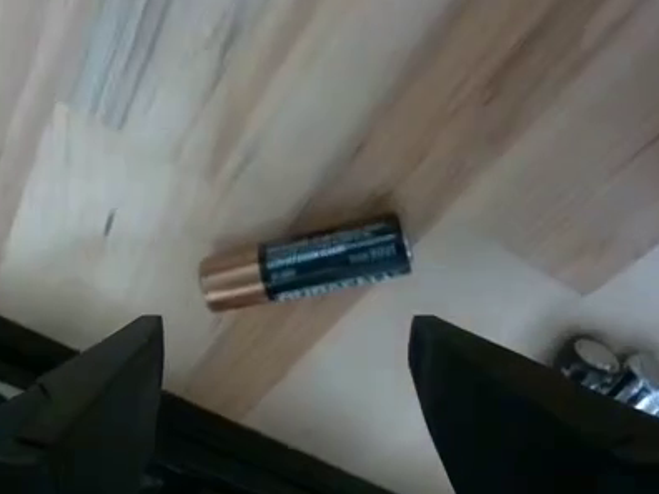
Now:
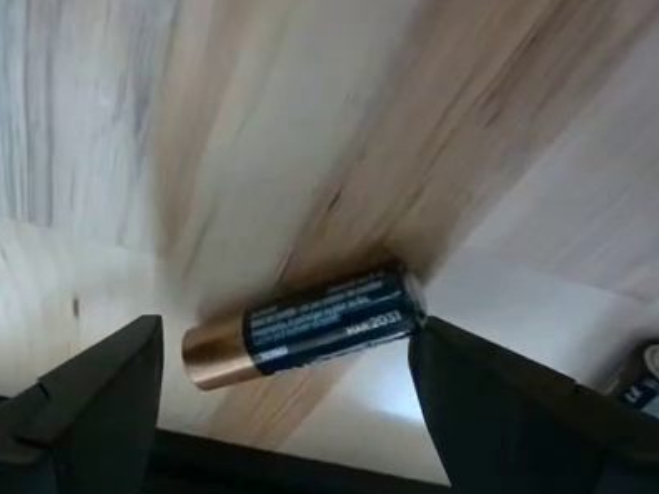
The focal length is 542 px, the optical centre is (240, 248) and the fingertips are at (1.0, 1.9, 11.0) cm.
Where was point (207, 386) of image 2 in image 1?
[217, 307]
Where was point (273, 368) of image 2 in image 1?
[281, 295]
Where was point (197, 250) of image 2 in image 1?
[235, 179]
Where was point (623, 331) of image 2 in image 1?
[561, 321]
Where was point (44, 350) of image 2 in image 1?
[63, 266]
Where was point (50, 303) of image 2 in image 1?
[87, 216]
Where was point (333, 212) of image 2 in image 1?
[356, 158]
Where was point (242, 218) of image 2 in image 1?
[282, 152]
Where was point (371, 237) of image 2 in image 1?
[380, 189]
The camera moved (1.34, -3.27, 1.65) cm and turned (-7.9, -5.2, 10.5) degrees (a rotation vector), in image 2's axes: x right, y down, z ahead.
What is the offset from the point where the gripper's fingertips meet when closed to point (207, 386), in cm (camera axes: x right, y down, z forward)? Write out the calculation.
Same point in image 1: (217, 307)
Lens distortion: small
With the camera's turn undone = (217, 307) rotated by (7.9, 5.2, -10.5) degrees = (270, 231)
Shift in y = 231 - 386 = -155 px
Pixels from centre = 231 - 248 = -17 px
Depth = (focal length * move down - pixels from centre * move ahead) / shift = (542 * (-3.27) - (-17) * 1.65) / (-155) = (-1772.34 - (-28.05)) / (-155) = -1744.29 / (-155) = 11.3 cm
Right of the camera = (x - centre x) * depth / focal length = (207 - 240) * 11.3 / 542 = -0.7 cm
Down from the camera = (y - centre y) * depth / focal length = (386 - 248) * 11.3 / 542 = 2.9 cm
Offset = (right, down, depth) - fingertips = (-0.7, 2.9, 11.3) - (1.0, 1.9, 11.0) = (-1.7, 1.0, 0.3) cm
Would closing now pinch that exact spot? yes
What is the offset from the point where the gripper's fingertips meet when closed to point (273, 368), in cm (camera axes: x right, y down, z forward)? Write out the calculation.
Same point in image 1: (281, 295)
Lens distortion: small
With the camera's turn undone = (281, 295) rotated by (7.9, 5.2, -10.5) degrees = (332, 208)
Shift in y = 208 - 368 = -160 px
Pixels from centre = 208 - 248 = -40 px
Depth = (focal length * move down - pixels from centre * move ahead) / shift = (542 * (-3.27) - (-40) * 1.65) / (-160) = (-1772.34 - (-66)) / (-160) = -1706.34 / (-160) = 10.7 cm
Right of the camera = (x - centre x) * depth / focal length = (273 - 240) * 10.7 / 542 = 0.7 cm
Down from the camera = (y - centre y) * depth / focal length = (368 - 248) * 10.7 / 542 = 2.4 cm
Offset = (right, down, depth) - fingertips = (0.7, 2.4, 10.7) - (1.0, 1.9, 11.0) = (-0.3, 0.5, -0.3) cm
Would closing now pinch that exact spot? yes
